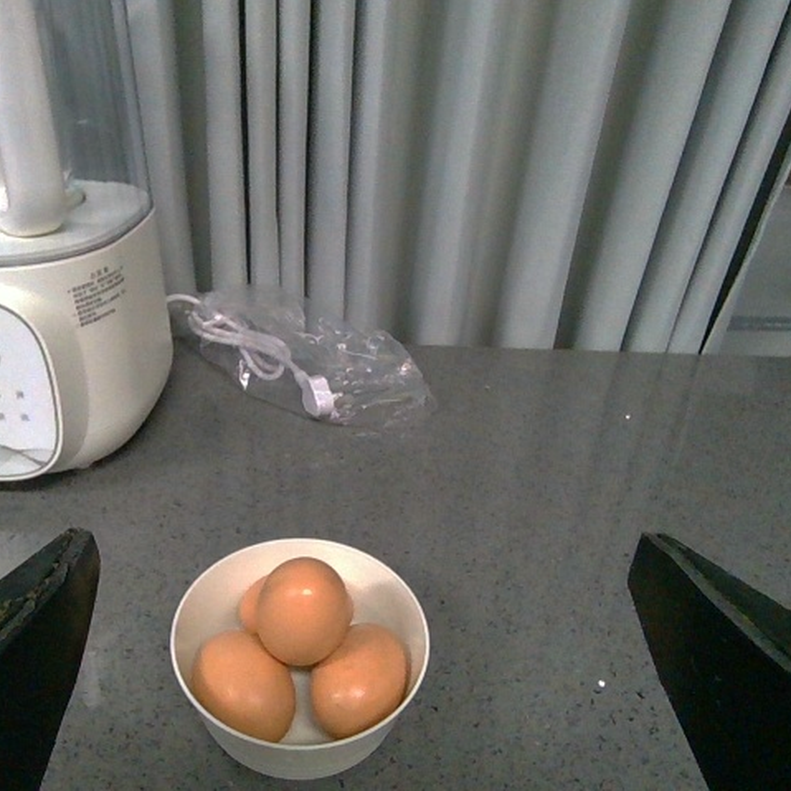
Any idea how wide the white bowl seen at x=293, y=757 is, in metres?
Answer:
about 0.115m
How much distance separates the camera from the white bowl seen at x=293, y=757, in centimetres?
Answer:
about 26.3cm
